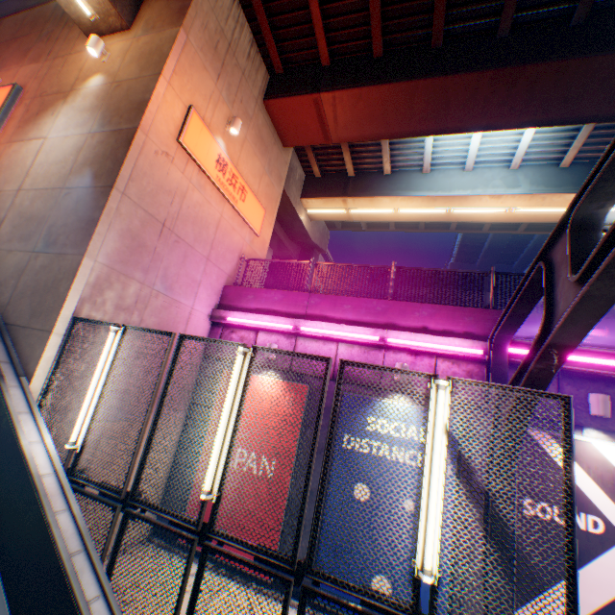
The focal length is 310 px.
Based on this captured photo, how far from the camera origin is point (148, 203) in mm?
6914

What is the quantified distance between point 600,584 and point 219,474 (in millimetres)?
6943

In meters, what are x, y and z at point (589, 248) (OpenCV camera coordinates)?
(2.98, -0.62, 3.25)

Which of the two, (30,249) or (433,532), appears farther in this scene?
(30,249)

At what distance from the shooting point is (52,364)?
212 inches

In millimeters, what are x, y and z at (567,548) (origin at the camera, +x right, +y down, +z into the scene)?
(2392, 2215, 2830)

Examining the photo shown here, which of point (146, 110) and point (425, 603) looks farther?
point (146, 110)

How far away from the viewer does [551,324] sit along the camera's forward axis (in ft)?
12.2

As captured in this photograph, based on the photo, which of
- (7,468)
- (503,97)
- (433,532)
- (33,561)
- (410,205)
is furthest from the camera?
(410,205)

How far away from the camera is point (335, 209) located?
53.5 ft

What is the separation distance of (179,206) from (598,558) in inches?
441

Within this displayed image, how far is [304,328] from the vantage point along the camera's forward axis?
8.26 meters

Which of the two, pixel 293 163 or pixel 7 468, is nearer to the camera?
pixel 7 468

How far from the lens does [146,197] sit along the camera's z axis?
270 inches

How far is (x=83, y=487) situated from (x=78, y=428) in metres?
0.84

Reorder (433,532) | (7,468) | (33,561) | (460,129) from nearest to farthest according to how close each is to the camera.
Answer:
(433,532) → (33,561) → (7,468) → (460,129)

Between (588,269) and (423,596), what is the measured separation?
6.74 metres

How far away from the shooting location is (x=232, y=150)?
959 centimetres

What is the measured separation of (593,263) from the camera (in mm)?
2887

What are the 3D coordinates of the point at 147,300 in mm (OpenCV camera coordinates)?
(-3723, -168, 7156)

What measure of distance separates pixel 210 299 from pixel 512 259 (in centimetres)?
5298

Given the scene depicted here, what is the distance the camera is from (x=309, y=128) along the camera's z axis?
38.2 ft

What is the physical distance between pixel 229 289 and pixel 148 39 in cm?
659
